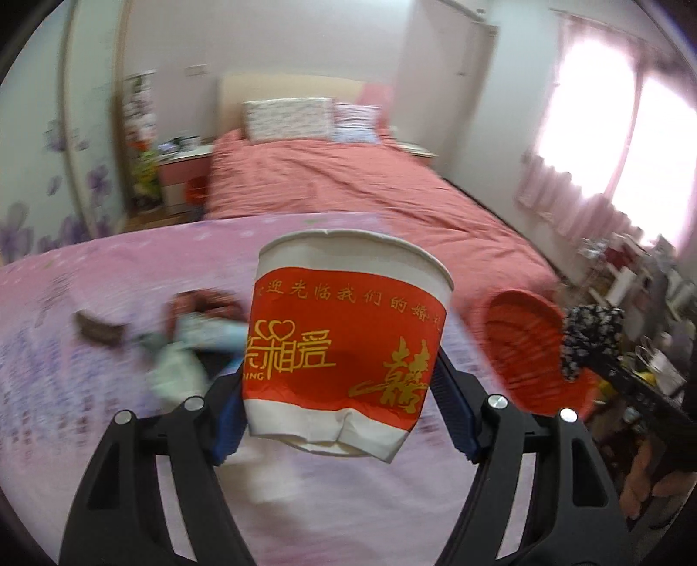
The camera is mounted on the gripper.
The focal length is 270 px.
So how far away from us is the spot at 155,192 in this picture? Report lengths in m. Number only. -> 1.615
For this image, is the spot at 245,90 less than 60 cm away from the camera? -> nope
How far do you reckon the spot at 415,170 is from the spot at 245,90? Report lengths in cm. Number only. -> 141.0
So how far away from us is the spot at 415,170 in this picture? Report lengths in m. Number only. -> 1.669
